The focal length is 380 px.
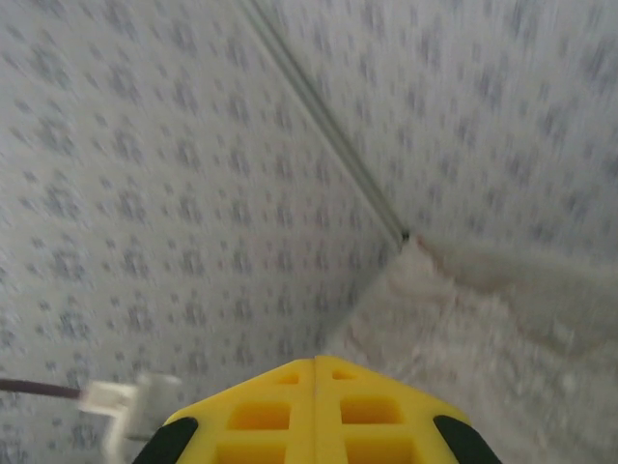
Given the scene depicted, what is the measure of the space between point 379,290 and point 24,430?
0.595 metres

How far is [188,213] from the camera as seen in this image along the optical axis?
59.8 centimetres

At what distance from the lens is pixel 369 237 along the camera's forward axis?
82.0cm

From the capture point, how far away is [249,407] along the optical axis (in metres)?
0.071

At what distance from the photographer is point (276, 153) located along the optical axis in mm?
671

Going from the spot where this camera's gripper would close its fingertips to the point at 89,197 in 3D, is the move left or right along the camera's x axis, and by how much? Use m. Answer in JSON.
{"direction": "left", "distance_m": 0.307}

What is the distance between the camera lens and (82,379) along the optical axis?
0.540 meters

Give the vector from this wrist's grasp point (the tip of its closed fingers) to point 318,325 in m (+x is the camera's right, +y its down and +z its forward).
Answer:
(0.015, 0.155, 0.681)

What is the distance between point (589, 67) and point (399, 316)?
0.448 metres

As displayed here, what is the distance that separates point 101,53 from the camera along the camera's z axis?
50.6cm

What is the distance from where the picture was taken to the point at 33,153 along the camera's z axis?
47.7 centimetres

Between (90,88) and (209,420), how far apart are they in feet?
1.864

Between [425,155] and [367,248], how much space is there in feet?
0.875

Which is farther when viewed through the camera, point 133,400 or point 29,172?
point 29,172

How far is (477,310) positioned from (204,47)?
59.0cm

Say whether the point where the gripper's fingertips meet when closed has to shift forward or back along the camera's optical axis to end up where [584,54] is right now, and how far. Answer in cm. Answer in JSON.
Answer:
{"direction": "forward", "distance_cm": 27.0}

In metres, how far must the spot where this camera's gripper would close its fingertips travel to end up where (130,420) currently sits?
0.191

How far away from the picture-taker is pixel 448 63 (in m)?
0.466

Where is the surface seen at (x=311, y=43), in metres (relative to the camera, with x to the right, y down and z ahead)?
(0.002, -0.301, 0.596)

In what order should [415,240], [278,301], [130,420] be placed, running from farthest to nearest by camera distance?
[415,240], [278,301], [130,420]

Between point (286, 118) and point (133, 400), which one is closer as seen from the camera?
point (133, 400)

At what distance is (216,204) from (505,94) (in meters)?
0.442

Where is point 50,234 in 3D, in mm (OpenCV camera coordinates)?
(-346, 3, 498)

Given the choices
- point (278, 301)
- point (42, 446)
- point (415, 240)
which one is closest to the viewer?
point (42, 446)

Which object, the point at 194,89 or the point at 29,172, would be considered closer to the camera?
the point at 29,172

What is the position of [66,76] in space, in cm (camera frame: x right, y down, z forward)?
(-31.9, -20.3, 48.7)

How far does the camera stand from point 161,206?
1.881ft
